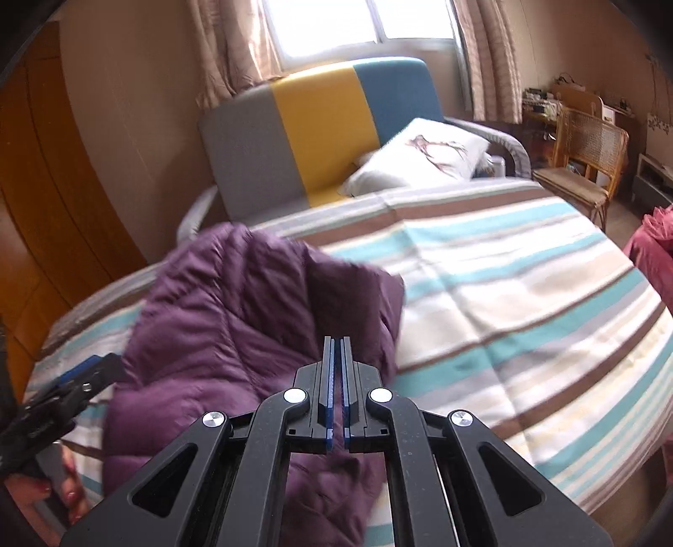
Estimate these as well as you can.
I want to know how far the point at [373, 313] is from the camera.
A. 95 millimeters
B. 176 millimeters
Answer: B
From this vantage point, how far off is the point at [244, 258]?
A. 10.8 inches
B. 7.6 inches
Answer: B
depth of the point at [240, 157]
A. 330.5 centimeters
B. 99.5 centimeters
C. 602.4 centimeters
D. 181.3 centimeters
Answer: B
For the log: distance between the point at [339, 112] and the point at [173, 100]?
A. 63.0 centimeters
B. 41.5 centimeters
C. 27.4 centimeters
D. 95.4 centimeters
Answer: D
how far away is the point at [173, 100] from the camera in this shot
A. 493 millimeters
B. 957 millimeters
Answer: B
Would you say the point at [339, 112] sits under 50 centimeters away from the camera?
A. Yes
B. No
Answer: B
